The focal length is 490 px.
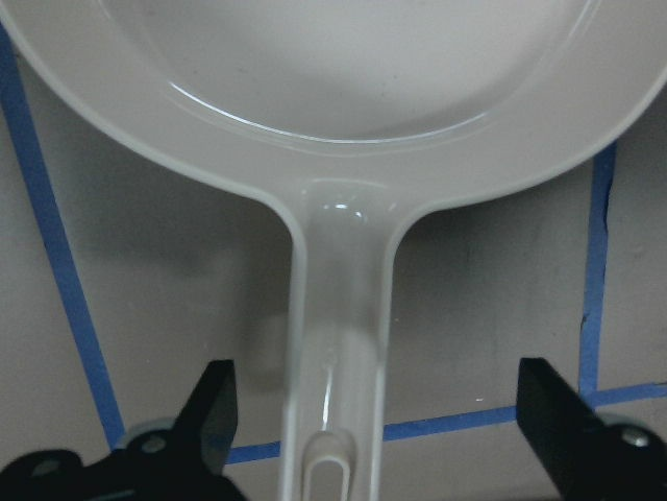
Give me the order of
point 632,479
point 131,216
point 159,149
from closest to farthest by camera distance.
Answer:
point 632,479, point 159,149, point 131,216

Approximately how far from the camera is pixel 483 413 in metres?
0.252

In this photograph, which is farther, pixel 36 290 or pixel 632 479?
pixel 36 290

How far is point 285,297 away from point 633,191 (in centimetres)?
16.5

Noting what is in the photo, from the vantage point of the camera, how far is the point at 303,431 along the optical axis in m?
0.173

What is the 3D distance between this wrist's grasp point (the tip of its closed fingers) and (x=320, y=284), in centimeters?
3.5

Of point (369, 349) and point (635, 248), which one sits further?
point (635, 248)

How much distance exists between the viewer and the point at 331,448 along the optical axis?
0.567ft

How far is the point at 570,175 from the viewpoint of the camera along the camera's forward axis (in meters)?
0.216

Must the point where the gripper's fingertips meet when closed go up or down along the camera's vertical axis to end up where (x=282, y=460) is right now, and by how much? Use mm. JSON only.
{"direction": "down", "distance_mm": 36}

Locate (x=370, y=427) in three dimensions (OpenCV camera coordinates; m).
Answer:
(0.010, 0.065, 0.178)

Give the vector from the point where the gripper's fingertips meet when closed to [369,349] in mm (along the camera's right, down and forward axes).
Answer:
(-2, -3, 17)

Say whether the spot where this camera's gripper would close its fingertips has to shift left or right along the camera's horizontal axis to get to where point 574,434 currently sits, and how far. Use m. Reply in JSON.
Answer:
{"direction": "right", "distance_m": 0.041}

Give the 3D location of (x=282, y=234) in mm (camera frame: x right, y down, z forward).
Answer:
(-26, -7, 212)

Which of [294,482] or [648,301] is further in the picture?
[648,301]

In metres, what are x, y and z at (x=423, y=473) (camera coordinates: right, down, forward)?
(0.043, 0.119, 0.260)

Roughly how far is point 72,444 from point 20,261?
0.309ft

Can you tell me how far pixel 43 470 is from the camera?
8.9cm

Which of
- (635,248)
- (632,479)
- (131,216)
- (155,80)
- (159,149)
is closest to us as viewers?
(632,479)

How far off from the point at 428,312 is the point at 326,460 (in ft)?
0.274

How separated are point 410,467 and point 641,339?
0.136 meters

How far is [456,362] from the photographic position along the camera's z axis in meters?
0.241

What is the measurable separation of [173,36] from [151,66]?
14 mm

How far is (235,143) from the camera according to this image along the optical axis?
18.3cm

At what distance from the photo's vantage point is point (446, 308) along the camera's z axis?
9.08 inches

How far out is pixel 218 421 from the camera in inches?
4.89
